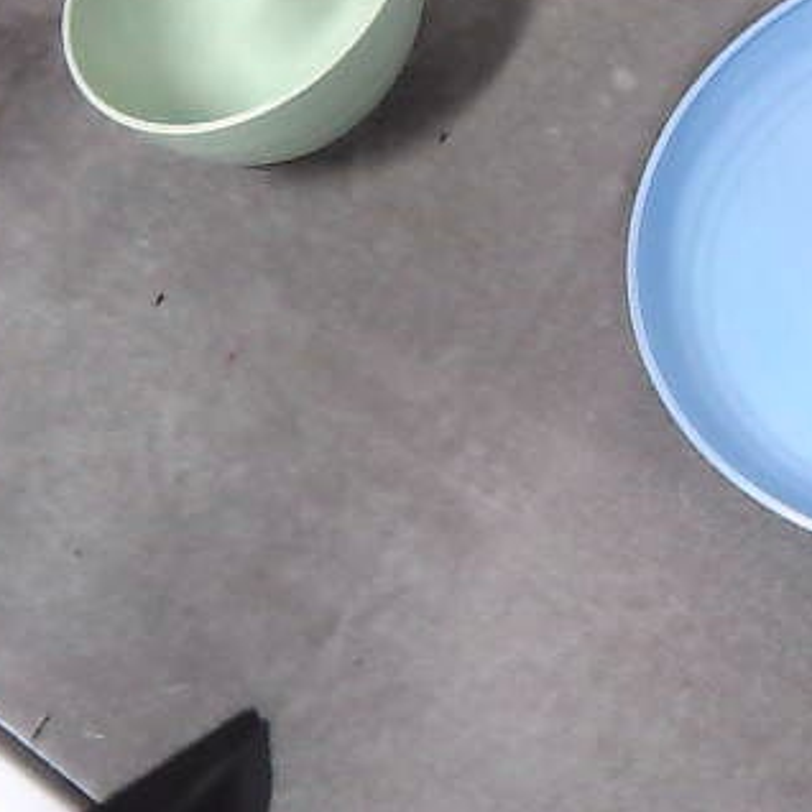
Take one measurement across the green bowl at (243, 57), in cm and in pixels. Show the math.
True span ~ 12.5 cm
Edge pixels: (65, 11), (420, 11)
Apparent span = 420 - 65 = 355 px
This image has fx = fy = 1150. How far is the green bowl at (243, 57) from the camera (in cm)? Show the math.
Distance from the camera = focal length * true span / apparent span = 1150 * 12.5 / 355 = 40.5 cm
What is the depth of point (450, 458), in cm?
37.5
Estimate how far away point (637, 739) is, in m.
0.328
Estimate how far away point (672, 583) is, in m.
0.340
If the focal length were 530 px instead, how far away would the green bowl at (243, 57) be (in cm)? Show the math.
Distance from the camera = focal length * true span / apparent span = 530 * 12.5 / 355 = 18.7 cm
